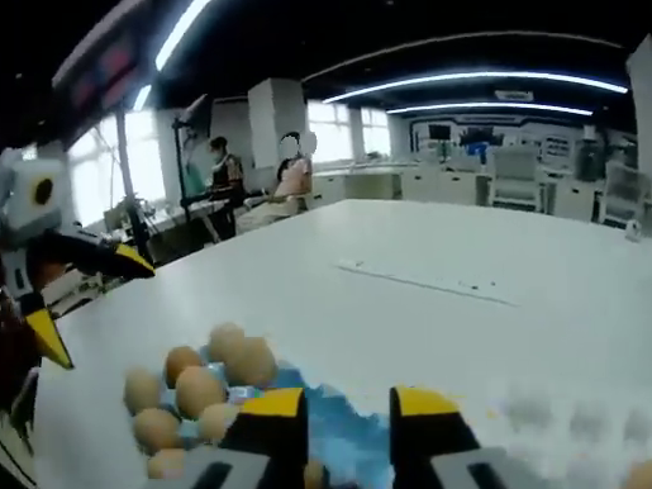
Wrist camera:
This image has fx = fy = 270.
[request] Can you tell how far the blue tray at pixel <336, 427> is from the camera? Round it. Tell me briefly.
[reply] From the lens, the blue tray at pixel <336, 427> is about 15 cm away.
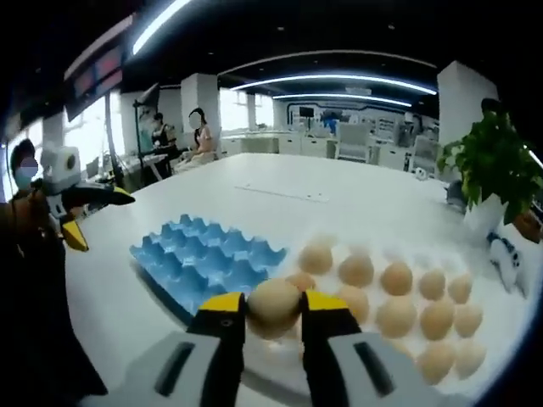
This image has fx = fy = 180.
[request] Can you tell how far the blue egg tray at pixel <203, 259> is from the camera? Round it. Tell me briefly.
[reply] From the lens, the blue egg tray at pixel <203, 259> is about 22 cm away.
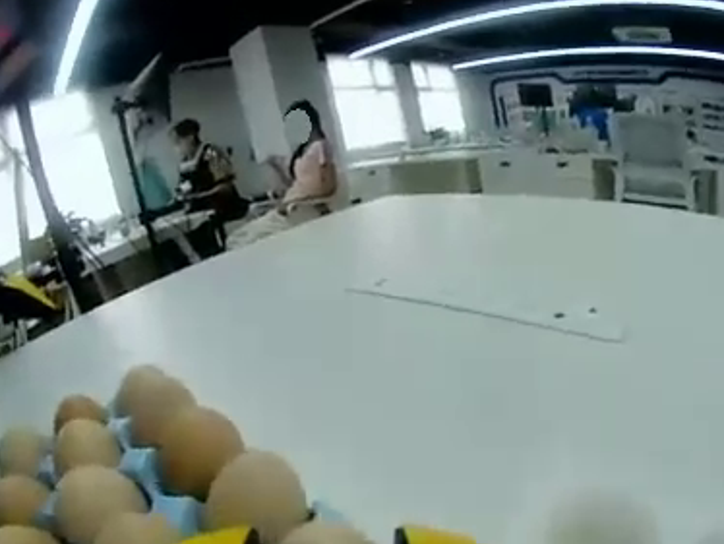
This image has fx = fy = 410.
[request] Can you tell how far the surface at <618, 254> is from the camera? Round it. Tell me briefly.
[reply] From the lens, the surface at <618, 254> is about 43 cm away.
